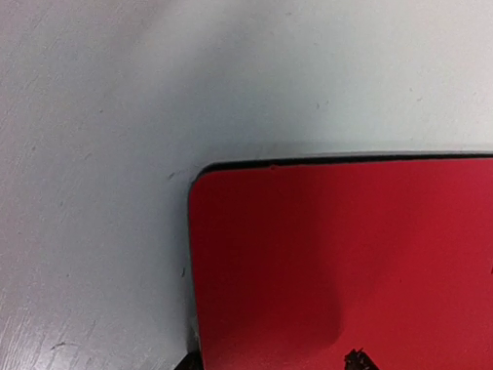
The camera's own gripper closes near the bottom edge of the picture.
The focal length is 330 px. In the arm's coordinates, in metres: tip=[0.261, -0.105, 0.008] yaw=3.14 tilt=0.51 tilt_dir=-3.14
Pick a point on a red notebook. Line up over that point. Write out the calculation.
Red notebook: pixel (386, 281)
Going straight down, the gripper lands at: (281, 365)
Error right in the image ≈ 0.038 m
Error up in the image ≈ 0.018 m
Image right, in the arm's axes = (cos(yaw), sin(yaw)) = (cos(3.14), sin(3.14)) = (-1.000, 0.002)
Image up, in the arm's axes = (-sin(yaw), cos(yaw)) = (-0.002, -1.000)
Move = error right · image right + error up · image up = 0.038 · (-1.000, 0.002) + 0.018 · (-0.002, -1.000) = (-0.038, -0.018) m
New position = tip + move = (0.261, -0.105) + (-0.038, -0.018) = (0.223, -0.123) m
Length of the move = √((-0.038)² + (-0.018)²) = 0.042 m
Lined up already (within 0.02 m)? 0.042 ≥ 0.02, so no
